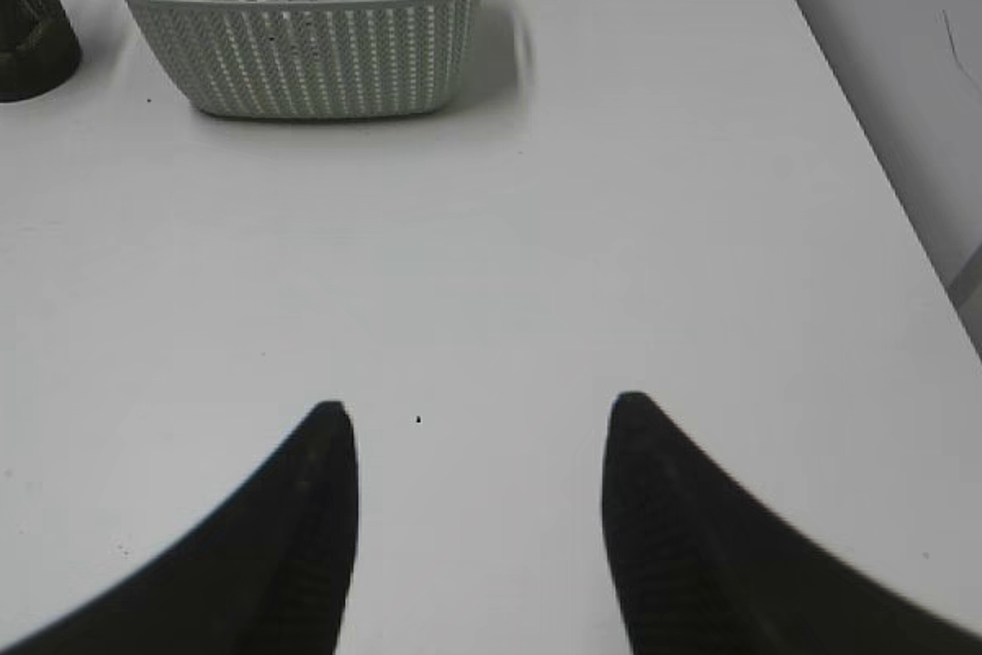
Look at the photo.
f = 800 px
Input: The basket seen at 270,25 within 22 cm of the fingers' ends?
Output: No
